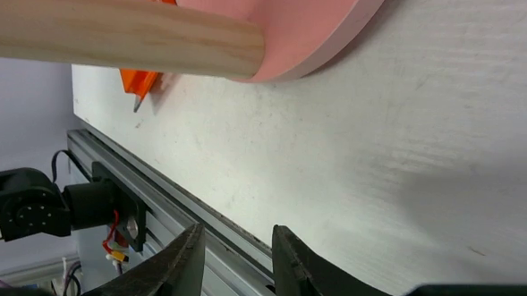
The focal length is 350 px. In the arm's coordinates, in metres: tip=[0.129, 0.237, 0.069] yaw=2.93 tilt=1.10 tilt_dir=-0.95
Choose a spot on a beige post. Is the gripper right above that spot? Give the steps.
Beige post: pixel (11, 14)
Where the gripper would land: (339, 202)
Offset right in the picture ≈ -0.028 m
Offset up in the picture ≈ 0.079 m
Picture right, in the arm's axes = (cos(yaw), sin(yaw)) = (cos(2.93), sin(2.93)) = (-0.978, 0.210)
Picture up, in the arm's axes = (-sin(yaw), cos(yaw)) = (-0.210, -0.978)
Move = offset right × picture right + offset up × picture up = -0.028 × (-0.978, 0.210) + 0.079 × (-0.210, -0.978) = (0.011, -0.083) m
Goal = tip + move = (0.129, 0.237) + (0.011, -0.083) = (0.140, 0.154) m
Distance to move = √(0.011² + (-0.083)²) = 0.084 m
Lined up (within 0.02 m)? 0.084 ≥ 0.02, so no
